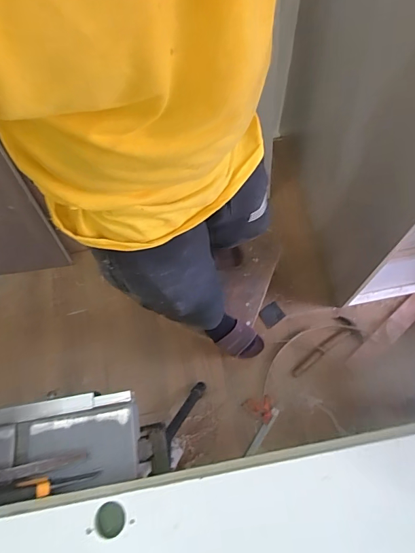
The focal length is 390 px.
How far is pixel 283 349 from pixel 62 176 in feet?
3.752

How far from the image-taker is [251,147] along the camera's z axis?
55.4 centimetres

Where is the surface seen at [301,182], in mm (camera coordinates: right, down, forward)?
(379, -380, 1502)

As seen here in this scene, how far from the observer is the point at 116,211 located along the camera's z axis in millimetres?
458

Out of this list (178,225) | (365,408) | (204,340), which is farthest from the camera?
(204,340)

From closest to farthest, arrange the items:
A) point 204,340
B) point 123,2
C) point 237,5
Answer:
1. point 123,2
2. point 237,5
3. point 204,340

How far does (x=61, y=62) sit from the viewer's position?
0.206m

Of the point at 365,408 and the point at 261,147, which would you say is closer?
the point at 261,147

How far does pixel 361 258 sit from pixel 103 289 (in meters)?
0.936

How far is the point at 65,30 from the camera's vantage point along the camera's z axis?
187 mm

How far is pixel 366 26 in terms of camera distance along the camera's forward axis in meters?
1.172

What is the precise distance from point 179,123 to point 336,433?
1186 mm

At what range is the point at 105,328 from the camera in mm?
1460

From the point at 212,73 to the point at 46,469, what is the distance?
496mm

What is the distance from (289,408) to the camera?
4.271ft

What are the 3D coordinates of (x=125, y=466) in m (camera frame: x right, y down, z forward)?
(-0.101, 0.233, 0.515)

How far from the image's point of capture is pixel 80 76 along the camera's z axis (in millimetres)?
224

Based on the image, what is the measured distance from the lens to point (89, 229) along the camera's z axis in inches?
19.04

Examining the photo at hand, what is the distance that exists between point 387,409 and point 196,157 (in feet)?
3.876

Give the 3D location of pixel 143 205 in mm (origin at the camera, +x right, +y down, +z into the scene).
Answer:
(-76, -86, 455)

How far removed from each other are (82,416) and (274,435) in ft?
2.859

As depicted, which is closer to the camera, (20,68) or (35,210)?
(20,68)
